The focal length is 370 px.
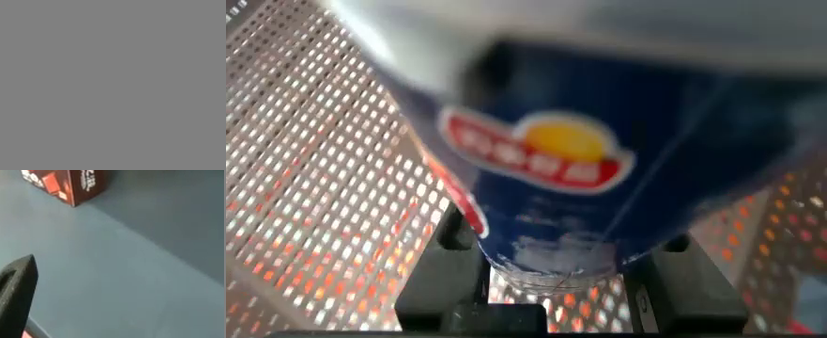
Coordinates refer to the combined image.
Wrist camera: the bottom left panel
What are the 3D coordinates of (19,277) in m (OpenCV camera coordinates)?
(-0.027, 0.007, 0.111)

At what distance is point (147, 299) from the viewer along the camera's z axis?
24.6 centimetres

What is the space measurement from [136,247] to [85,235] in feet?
0.150

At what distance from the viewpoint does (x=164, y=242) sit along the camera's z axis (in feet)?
0.962

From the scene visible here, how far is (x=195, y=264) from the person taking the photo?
27.1cm

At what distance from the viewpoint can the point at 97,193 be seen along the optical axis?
0.358 metres

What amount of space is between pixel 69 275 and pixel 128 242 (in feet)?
0.185

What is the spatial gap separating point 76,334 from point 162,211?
0.150 meters

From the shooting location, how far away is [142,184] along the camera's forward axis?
0.367 m

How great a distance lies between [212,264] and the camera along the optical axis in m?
0.270

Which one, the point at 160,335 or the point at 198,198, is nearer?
the point at 160,335

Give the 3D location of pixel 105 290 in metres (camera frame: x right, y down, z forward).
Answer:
(-0.004, 0.026, 0.256)

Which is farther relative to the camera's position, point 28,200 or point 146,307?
point 28,200

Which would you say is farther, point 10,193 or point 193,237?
point 10,193

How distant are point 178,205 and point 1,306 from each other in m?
0.262

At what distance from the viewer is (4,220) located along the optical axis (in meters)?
0.338

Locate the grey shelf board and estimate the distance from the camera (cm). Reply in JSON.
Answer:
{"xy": [187, 313], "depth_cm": 23.4}

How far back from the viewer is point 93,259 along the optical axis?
283 mm
